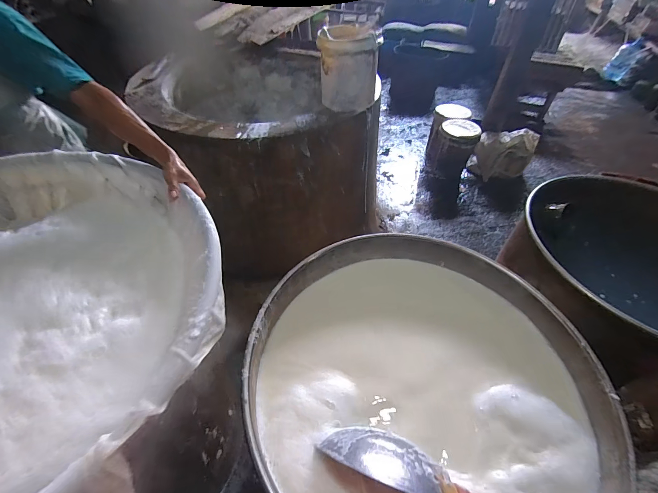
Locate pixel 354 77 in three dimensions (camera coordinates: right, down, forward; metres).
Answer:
(0.096, -0.645, 1.206)

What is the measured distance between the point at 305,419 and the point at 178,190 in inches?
24.20

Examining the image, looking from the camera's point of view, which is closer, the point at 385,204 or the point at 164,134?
the point at 164,134

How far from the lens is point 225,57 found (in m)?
1.842

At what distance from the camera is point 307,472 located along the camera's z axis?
62.1 cm

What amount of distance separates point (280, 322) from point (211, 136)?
2.370 feet

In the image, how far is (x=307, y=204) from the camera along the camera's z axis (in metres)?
1.396

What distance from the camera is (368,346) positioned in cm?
83.8

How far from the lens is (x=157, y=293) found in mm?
653

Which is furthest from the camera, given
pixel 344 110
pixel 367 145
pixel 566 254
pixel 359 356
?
pixel 367 145

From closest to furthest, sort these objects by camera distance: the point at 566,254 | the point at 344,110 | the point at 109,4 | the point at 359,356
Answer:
the point at 359,356 → the point at 566,254 → the point at 344,110 → the point at 109,4

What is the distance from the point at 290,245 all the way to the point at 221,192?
1.245ft

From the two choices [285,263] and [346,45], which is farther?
[285,263]

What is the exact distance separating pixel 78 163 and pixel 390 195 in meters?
1.994

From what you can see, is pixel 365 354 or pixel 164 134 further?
pixel 164 134

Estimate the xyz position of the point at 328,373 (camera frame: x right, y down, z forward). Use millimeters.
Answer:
(-1, 302, 750)

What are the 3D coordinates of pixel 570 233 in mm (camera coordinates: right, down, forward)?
(837, -46, 1097)

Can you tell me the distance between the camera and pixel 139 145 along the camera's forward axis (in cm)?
79.4

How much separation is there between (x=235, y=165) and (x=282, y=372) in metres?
0.823

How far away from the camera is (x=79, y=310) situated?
2.043 ft

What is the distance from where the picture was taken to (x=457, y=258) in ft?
3.140

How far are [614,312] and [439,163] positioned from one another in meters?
1.927

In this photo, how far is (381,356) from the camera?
820 millimetres
